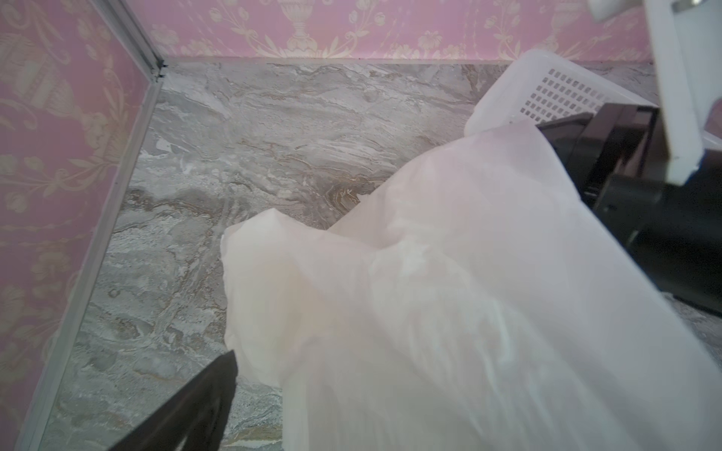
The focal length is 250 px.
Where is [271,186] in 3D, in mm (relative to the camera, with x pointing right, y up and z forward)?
(-143, 54, 421)

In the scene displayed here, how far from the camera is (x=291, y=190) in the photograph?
42.1cm

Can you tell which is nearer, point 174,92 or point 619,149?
point 619,149

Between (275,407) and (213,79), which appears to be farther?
(213,79)

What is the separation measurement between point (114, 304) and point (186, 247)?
0.349 feet

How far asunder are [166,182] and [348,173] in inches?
11.76

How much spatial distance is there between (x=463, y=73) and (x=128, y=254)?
69.0cm

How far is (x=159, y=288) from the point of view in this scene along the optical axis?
0.350m

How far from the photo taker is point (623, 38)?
582mm

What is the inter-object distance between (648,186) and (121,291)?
19.67 inches

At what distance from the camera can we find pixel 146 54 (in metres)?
0.522

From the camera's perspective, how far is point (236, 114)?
479 millimetres

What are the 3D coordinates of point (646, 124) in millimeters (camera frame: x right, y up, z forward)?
(125, 39, 109)

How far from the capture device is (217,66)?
1.724 ft

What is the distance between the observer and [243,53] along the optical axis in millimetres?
558

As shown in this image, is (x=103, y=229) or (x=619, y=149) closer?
(x=619, y=149)

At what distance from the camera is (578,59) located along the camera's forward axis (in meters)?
0.616

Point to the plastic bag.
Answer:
[449,312]
